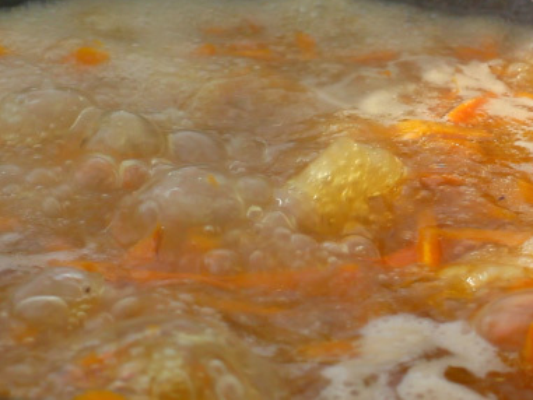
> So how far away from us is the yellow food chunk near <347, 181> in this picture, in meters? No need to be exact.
0.62
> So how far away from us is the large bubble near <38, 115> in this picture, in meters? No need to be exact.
0.65
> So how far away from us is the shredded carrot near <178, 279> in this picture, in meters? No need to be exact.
0.57
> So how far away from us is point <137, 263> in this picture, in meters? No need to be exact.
0.58
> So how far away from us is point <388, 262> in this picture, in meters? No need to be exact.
0.59
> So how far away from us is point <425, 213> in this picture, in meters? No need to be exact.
0.62
